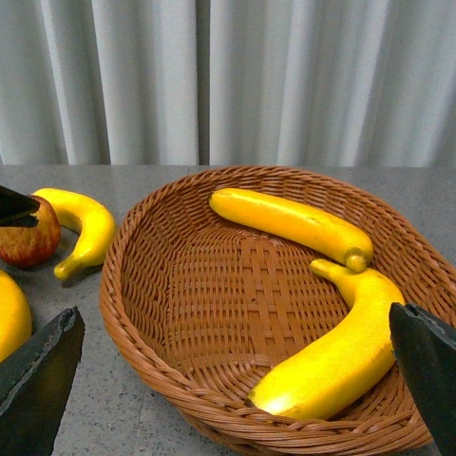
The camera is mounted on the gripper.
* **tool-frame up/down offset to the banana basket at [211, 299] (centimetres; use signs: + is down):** 14.5
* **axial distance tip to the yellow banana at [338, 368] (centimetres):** 7.6
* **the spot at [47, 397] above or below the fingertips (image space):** below
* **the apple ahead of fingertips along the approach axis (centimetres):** 23.6
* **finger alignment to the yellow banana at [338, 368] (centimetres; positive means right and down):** (7.6, 10.9)
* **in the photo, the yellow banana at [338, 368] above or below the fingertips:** below
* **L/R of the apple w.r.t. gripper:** left
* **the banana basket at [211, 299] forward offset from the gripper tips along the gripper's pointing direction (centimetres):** 17.9
